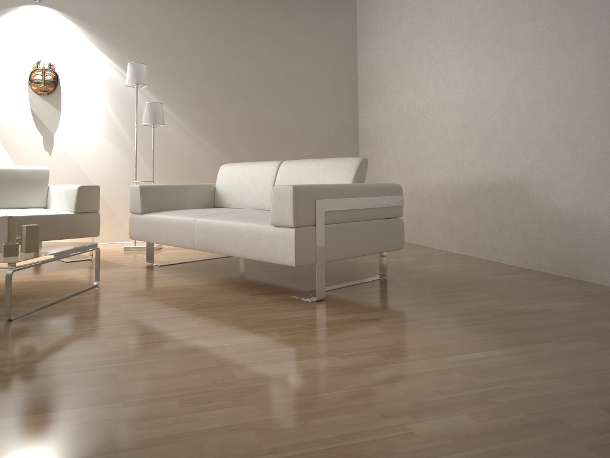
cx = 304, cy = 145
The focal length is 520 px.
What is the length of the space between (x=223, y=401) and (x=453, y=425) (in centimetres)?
61

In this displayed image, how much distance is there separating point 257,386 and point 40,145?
13.7ft

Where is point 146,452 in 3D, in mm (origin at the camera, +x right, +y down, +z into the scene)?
(-354, 688, 1168)

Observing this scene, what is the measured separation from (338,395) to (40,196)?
360cm

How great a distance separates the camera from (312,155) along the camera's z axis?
5799mm

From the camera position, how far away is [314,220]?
2.60m

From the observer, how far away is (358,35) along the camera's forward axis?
19.8 ft

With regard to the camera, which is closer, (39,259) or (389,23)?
(39,259)

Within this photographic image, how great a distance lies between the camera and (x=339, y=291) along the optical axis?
2825 millimetres

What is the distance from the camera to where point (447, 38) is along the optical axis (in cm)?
436

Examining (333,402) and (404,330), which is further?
(404,330)

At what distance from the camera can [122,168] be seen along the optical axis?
16.9 feet

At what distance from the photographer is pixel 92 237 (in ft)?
13.4

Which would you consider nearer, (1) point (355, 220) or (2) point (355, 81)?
(1) point (355, 220)

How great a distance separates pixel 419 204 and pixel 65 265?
9.72 feet

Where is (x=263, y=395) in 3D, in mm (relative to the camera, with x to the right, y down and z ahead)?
(-118, 705, 1471)

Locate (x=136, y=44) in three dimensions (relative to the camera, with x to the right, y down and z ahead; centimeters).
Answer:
(-170, -102, 526)

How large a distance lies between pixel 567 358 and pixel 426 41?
3355mm

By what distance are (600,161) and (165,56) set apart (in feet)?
13.3

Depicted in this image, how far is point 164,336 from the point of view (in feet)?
6.69

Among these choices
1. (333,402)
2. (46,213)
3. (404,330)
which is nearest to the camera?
(333,402)

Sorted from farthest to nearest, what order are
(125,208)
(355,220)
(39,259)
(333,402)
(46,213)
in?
(125,208)
(46,213)
(355,220)
(39,259)
(333,402)

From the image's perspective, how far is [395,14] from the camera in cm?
521
